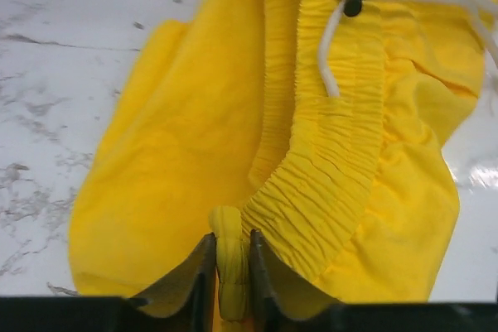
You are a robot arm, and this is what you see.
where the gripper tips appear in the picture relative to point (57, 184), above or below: below
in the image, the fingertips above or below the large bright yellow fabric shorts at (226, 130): below
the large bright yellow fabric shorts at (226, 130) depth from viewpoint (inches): 9.8
